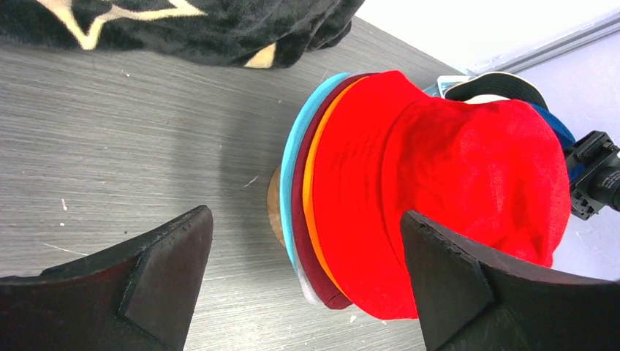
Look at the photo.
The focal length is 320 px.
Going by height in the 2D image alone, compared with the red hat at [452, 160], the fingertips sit lower.
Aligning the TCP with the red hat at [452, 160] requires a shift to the right.
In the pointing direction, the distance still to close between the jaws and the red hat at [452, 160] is 0.064 m.
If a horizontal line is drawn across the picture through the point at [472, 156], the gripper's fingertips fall below it.
